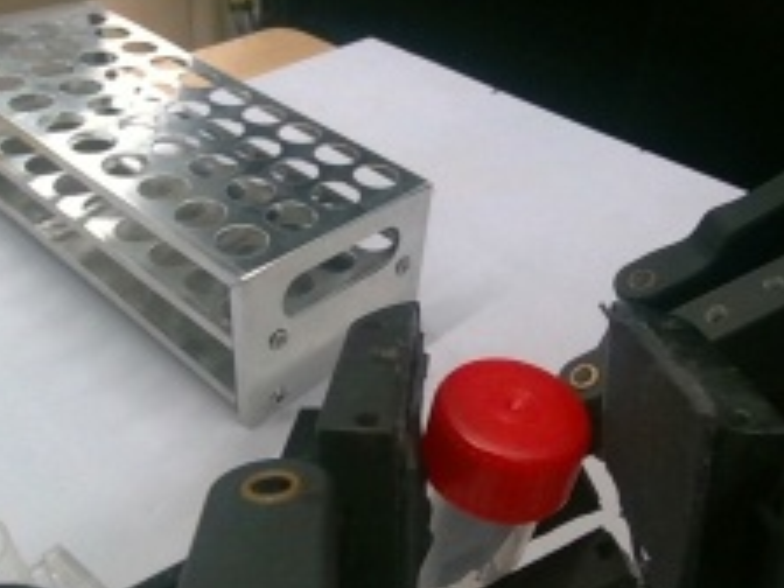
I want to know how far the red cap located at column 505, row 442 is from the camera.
Approx. 9.6 cm
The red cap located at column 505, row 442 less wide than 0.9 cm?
No
